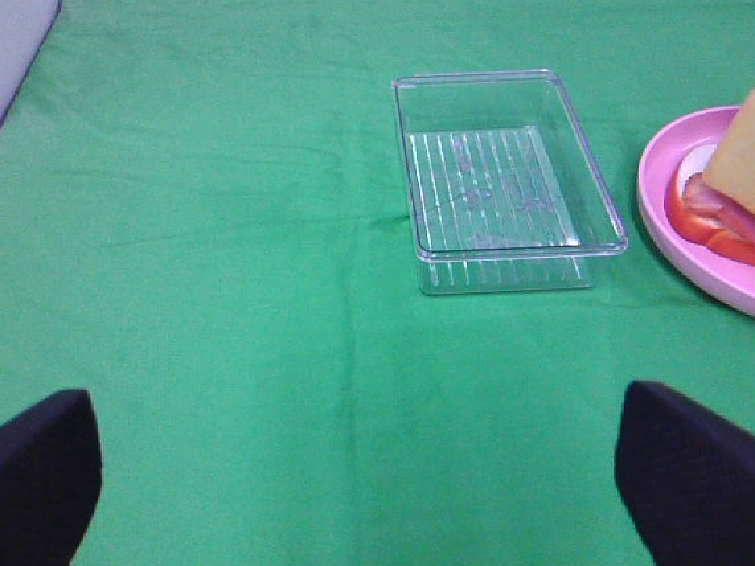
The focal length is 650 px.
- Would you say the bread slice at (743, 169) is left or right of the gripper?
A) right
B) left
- A) right
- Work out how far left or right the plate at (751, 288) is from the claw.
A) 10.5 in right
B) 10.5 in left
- A) 10.5 in right
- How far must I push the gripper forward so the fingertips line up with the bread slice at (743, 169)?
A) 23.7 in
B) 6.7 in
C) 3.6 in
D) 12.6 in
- D) 12.6 in
